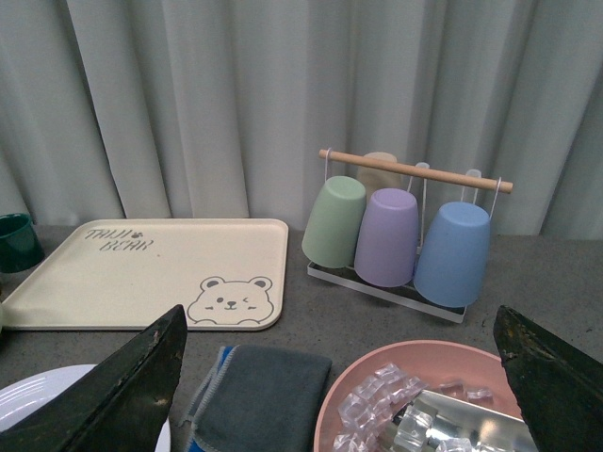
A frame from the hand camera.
left-right and up-down from the gripper axis to the plate at (25,395):
292 mm to the left, 269 mm down
approach-axis distance from the fingertips to the plate at (25,395):
169 mm
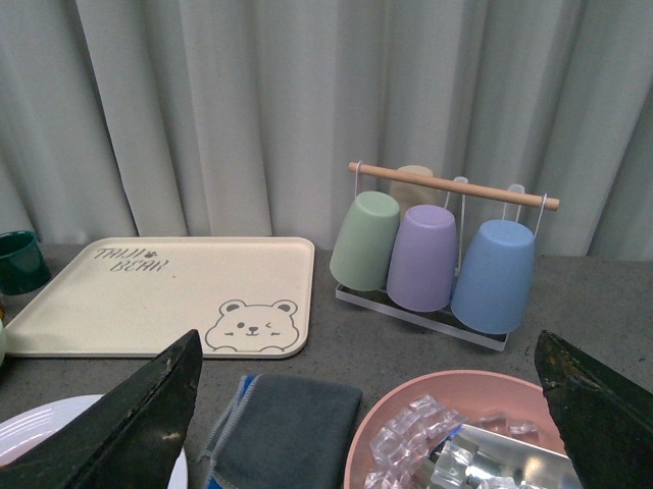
left-right and up-down from the gripper axis to the plate at (33,427):
288 mm to the left, 268 mm down
approach-axis distance from the fingertips to the plate at (33,427):
169 mm
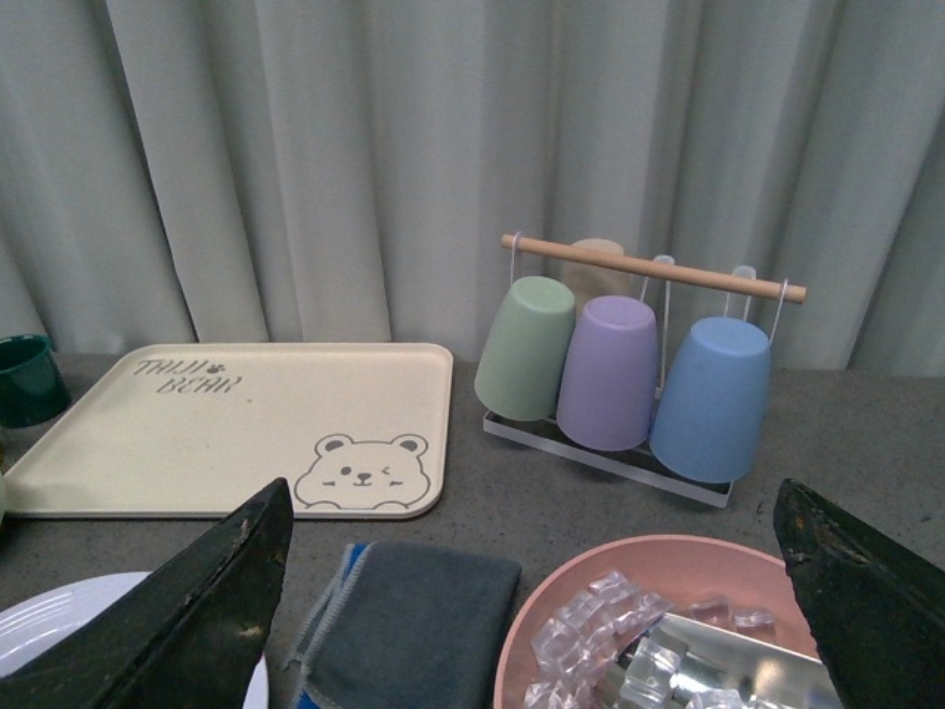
left-right and up-down from the gripper axis to the plate at (53,613):
286 mm to the left, 268 mm down
approach-axis distance from the fingertips to the plate at (53,613):
173 mm
